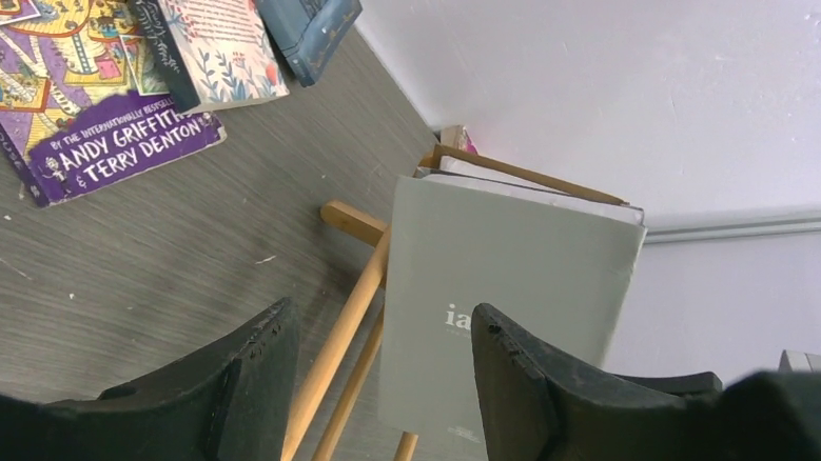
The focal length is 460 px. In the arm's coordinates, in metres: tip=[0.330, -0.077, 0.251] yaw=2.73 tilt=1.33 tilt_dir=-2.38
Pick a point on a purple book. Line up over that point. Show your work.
Purple book: at (49, 63)
Where the gripper would land: (57, 334)
Error right in the picture ≈ -0.040 m
Error up in the picture ≈ 0.149 m
Picture right, in the arm's axes = (cos(yaw), sin(yaw)) = (cos(2.73), sin(2.73)) = (-0.916, 0.400)
Picture up, in the arm's axes = (-sin(yaw), cos(yaw)) = (-0.400, -0.916)
Move = error right × picture right + error up × picture up = -0.040 × (-0.916, 0.400) + 0.149 × (-0.400, -0.916) = (-0.023, -0.152) m
New position = tip + move = (0.330, -0.077) + (-0.023, -0.152) = (0.307, -0.229) m
Length of the move = √((-0.023)² + (-0.152)²) = 0.154 m
Lined up before the move (within 0.02 m)? 0.154 ≥ 0.02, so no
